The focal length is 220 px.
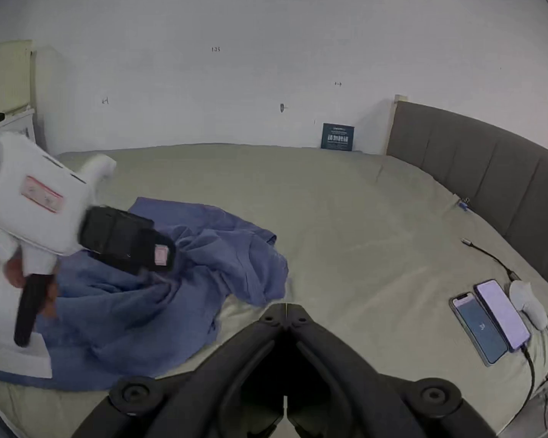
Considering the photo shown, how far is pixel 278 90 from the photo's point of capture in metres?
0.924

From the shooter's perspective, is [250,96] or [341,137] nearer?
[250,96]

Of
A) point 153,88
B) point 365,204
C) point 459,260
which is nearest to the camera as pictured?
point 459,260

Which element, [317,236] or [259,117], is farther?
[259,117]

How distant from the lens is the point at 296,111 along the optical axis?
98.5 cm

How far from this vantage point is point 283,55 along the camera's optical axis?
0.830 m

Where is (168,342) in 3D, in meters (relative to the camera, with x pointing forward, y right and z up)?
(0.209, -0.125, -0.143)

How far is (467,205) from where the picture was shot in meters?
0.485

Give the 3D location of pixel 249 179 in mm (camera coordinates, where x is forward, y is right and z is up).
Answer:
(616, -72, 113)

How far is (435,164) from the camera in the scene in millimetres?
656

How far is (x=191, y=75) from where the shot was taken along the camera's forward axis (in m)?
0.846

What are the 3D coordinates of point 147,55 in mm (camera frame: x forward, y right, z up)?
(753, -645, 793)

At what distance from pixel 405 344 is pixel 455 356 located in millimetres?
88

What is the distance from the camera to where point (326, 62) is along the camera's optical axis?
851 millimetres

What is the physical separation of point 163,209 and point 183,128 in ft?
2.394

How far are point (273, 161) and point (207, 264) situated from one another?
572 mm

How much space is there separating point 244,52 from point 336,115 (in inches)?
21.85

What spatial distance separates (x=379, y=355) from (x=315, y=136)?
3.408ft

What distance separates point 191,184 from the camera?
0.568m

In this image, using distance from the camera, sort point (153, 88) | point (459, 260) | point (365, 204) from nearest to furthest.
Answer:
1. point (459, 260)
2. point (365, 204)
3. point (153, 88)

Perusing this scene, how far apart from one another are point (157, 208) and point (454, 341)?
0.608 metres

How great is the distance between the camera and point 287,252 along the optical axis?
1.213 ft

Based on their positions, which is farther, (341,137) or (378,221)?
(341,137)
